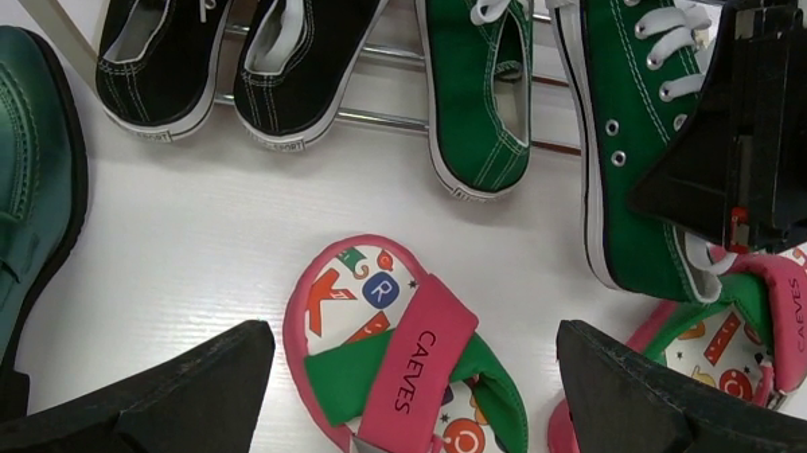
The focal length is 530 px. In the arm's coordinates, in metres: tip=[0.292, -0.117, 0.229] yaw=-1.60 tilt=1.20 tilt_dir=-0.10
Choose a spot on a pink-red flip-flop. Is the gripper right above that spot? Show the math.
Pink-red flip-flop: pixel (417, 401)
Where the gripper would land: (376, 383)
Gap right in the picture: about 0.021 m
Gap up in the picture: about -0.010 m
Picture right, in the arm's axes = (cos(yaw), sin(yaw)) = (cos(-1.60), sin(-1.60)) = (-0.029, -1.000)
Picture up, in the arm's axes = (-sin(yaw), cos(yaw)) = (1.000, -0.029)
Move = gap right * picture right + gap up * picture up = 0.021 * (-0.029, -1.000) + (-0.010) * (1.000, -0.029) = (-0.011, -0.021) m
New position = tip + move = (0.292, -0.117) + (-0.011, -0.021) = (0.281, -0.138) m
Distance to move = sqrt((-0.011)^2 + (-0.021)^2) = 0.024 m
Lined up (within 0.02 m)? 0.024 >= 0.02, so no
